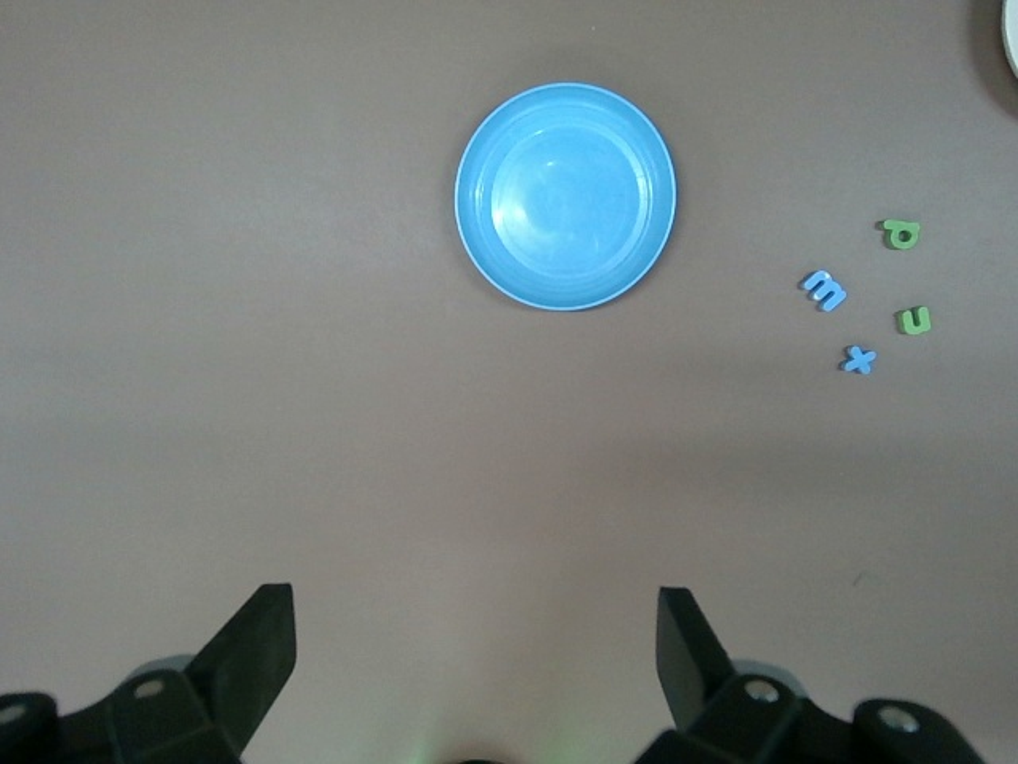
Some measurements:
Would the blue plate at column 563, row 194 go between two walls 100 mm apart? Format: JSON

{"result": false}

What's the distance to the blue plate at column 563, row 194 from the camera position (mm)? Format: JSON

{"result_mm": 574}

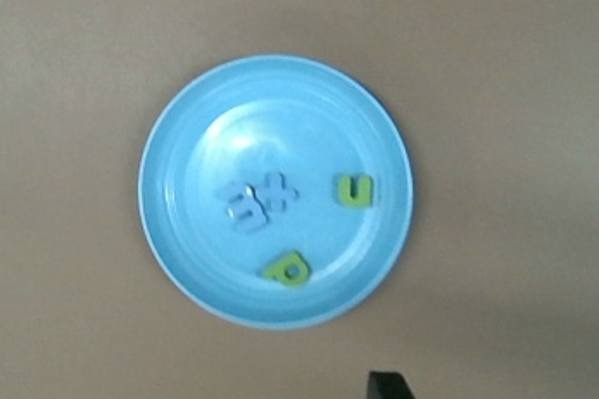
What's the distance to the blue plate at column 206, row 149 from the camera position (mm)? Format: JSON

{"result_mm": 513}

